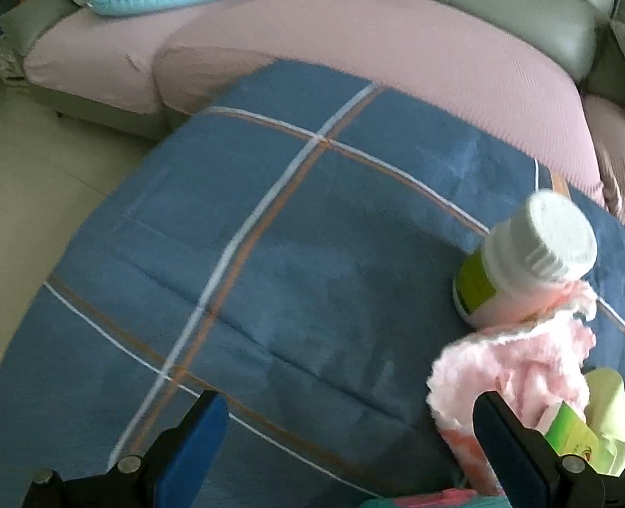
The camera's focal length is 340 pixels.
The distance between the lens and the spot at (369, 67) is 38.8 centimetres.
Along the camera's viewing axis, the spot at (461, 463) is 15.1 centimetres out.
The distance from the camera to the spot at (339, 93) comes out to 32.7 centimetres.
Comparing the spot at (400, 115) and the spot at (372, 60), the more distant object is the spot at (372, 60).
